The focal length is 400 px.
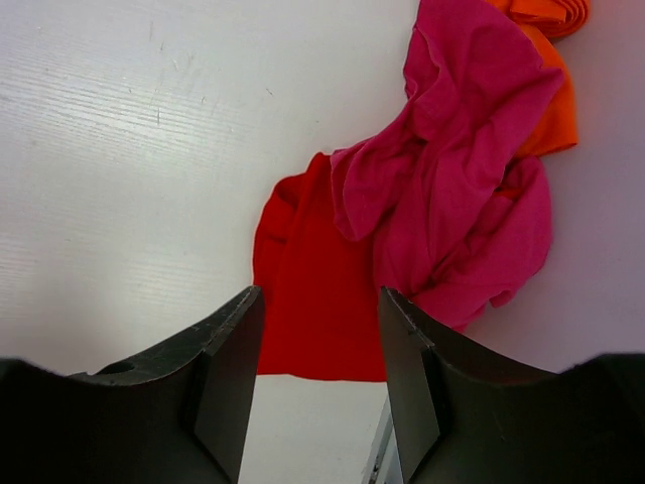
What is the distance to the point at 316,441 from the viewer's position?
0.400m

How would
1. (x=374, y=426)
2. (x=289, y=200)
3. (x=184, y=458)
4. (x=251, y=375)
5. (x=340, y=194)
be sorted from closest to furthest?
(x=184, y=458), (x=251, y=375), (x=340, y=194), (x=289, y=200), (x=374, y=426)

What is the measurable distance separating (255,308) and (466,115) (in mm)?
257

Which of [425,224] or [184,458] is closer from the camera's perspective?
[184,458]

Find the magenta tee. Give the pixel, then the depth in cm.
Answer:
[454, 182], 29.9 cm

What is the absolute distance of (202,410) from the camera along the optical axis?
0.078 metres

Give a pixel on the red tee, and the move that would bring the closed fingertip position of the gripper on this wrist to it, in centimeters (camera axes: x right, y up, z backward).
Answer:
[302, 282], offset (-1.4, -1.5, -18.5)

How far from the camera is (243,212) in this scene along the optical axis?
0.345 m

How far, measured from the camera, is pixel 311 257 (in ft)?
1.086

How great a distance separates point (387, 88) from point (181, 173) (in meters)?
0.192

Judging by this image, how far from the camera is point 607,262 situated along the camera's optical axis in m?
0.274

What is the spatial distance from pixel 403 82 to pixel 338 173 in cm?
12.2

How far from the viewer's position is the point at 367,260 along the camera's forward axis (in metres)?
0.338

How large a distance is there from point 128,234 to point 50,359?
0.423ft

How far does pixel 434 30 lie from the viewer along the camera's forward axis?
1.057ft

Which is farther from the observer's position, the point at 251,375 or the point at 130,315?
the point at 130,315

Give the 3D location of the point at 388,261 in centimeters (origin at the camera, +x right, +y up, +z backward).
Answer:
(5.6, -1.7, -32.0)

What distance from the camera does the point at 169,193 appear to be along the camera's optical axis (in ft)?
1.086

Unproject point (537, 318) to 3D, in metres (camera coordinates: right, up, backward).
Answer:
(0.179, -0.064, -0.323)
